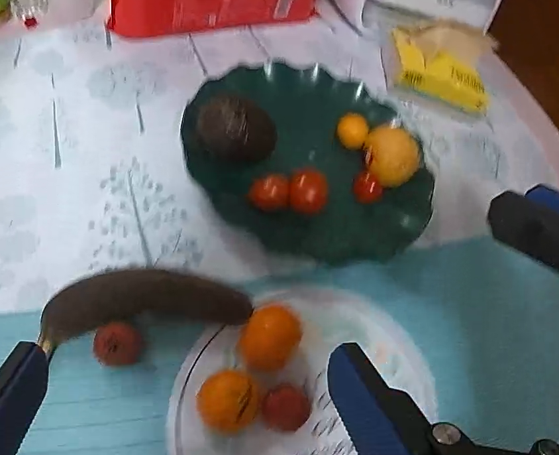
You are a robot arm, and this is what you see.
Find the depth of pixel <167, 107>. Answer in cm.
About 37.7 cm
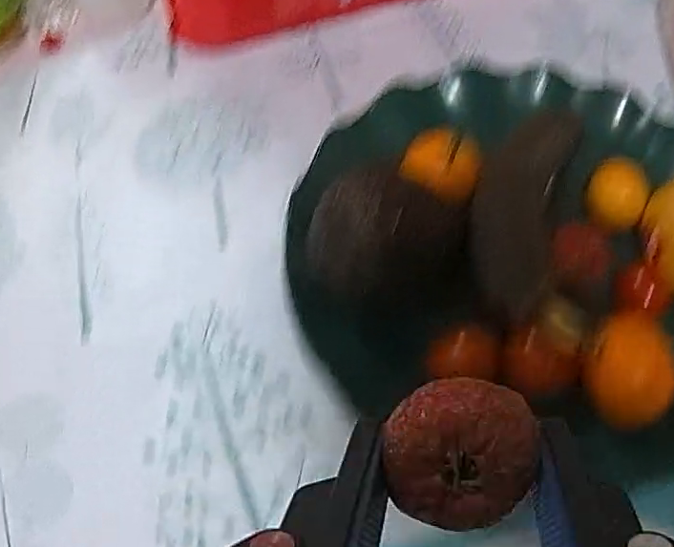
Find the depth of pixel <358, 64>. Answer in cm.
About 36.1 cm
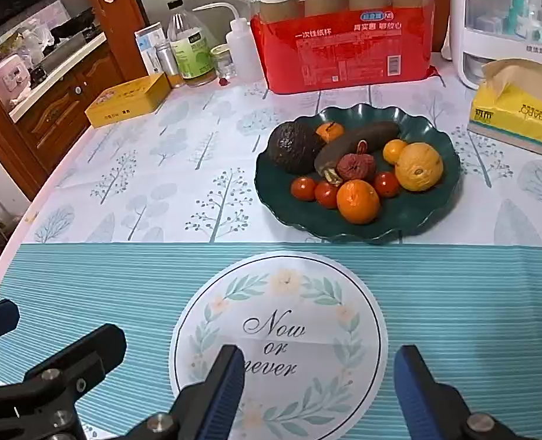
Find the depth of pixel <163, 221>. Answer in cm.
About 45.1 cm
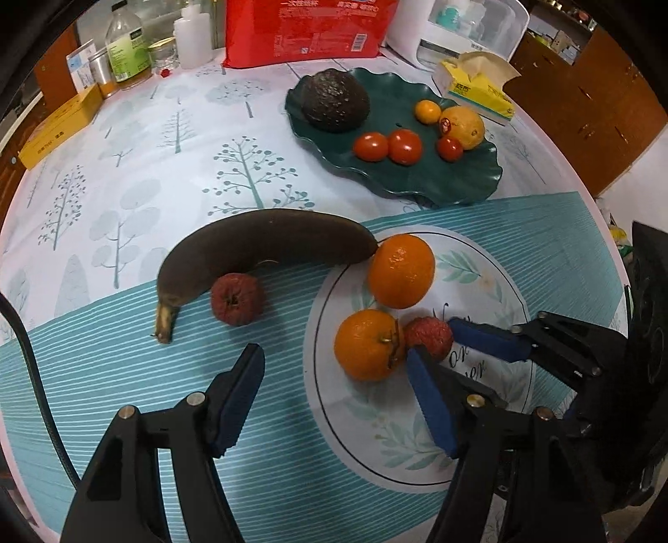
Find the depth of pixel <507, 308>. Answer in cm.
About 18.3 cm
